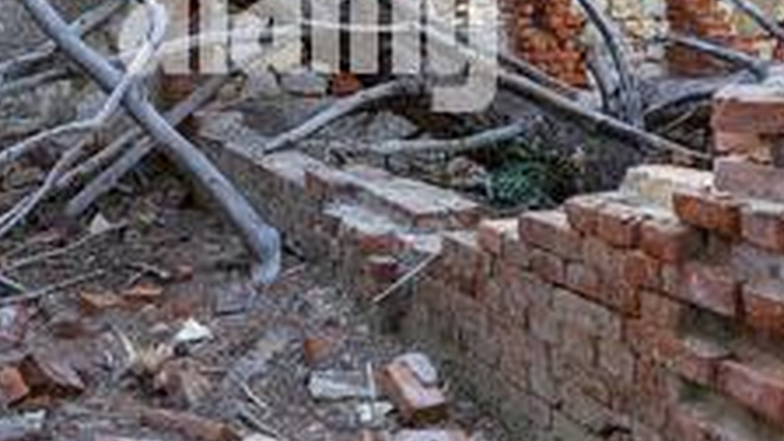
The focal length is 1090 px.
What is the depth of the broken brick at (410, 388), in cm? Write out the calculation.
Endpoints: (400, 354), (432, 421)
Physical span ≈ 19.8 cm
Span in pixels = √((432 - 400)² + (421 - 354)²) = 74 px
Distance from the camera = focal length · physical span / span in pixels = 1090 · 19.8 / 74 = 291.6 cm
